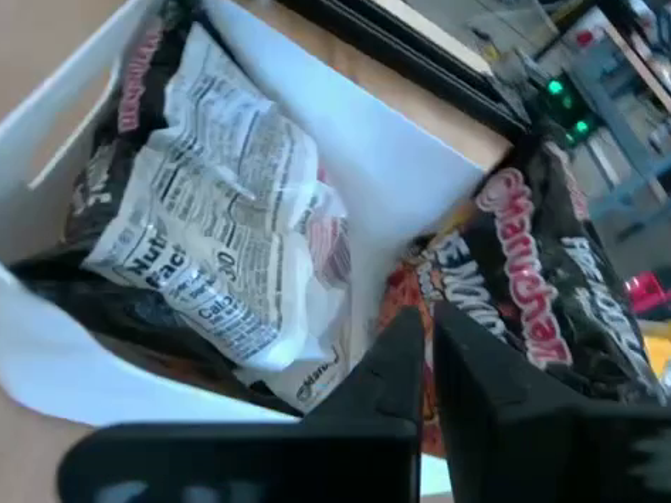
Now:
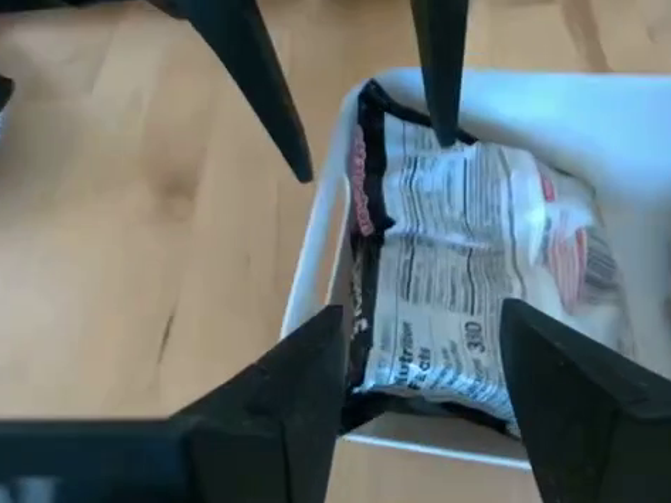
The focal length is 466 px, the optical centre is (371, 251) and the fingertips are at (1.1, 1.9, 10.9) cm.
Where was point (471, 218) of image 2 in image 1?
[245, 167]
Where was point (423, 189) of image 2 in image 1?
[210, 112]
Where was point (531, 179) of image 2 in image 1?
[310, 157]
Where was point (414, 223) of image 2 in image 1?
[192, 137]
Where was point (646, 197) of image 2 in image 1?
[374, 235]
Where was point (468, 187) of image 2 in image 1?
[252, 137]
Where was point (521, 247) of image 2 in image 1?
[284, 210]
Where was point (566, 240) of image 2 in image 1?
[324, 222]
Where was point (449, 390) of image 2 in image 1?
[190, 305]
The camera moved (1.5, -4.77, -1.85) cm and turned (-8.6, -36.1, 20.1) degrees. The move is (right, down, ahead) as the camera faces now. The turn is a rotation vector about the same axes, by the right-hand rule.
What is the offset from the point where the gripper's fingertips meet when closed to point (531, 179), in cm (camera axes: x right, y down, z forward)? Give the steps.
In image 1: (310, 157)
Lens distortion: small
With the camera's turn undone = (310, 157) rotated by (8.6, 36.1, -20.1) degrees = (573, 40)
Parallax in y = 40 - 179 = -139 px
Pixels from centre = 40 - 251 = -211 px
Depth = (focal length * move down - pixels from centre * move ahead) / parallax = (466 * (-4.77) - (-211) * (-1.85)) / (-139) = (-2222.82 - 390.35) / (-139) = -2613.17 / (-139) = 18.8 cm
Right of the camera = (x - centre x) * depth / focal length = (531 - 371) * 18.8 / 466 = 6.5 cm
Down from the camera = (y - centre y) * depth / focal length = (179 - 251) * 18.8 / 466 = -2.9 cm
From the fingertips = (right, down, depth) - fingertips = (6.5, -2.9, 18.8) - (1.1, 1.9, 10.9) = (5.4, -4.8, 7.9) cm
Between the fingers? no
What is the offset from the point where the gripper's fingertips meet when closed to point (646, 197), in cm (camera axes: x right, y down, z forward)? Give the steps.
In image 1: (374, 235)
Lens distortion: small
With the camera's turn undone = (374, 235) rotated by (8.6, 36.1, -20.1) degrees = (689, 89)
Parallax in y = 89 - 197 = -108 px
Pixels from centre = 89 - 251 = -162 px
Depth = (focal length * move down - pixels from centre * move ahead) / parallax = (466 * (-4.77) - (-162) * (-1.85)) / (-108) = (-2222.82 - 299.7) / (-108) = -2522.52 / (-108) = 23.4 cm
Right of the camera ≈ 14.0 cm
Down from the camera ≈ -2.7 cm
From the fingertips = (right, down, depth) - fingertips = (14.0, -2.7, 23.4) - (1.1, 1.9, 10.9) = (12.9, -4.6, 12.5) cm
Between the fingers? no
